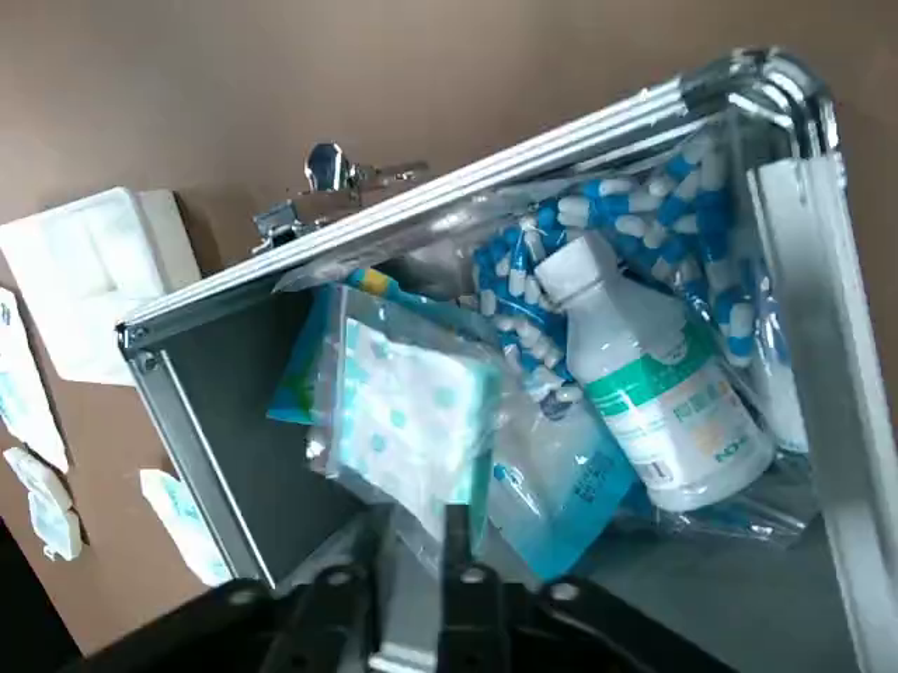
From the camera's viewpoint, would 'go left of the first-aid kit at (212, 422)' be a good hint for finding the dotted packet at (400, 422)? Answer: no
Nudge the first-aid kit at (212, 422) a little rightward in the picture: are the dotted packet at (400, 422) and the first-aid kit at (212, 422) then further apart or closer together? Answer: closer together
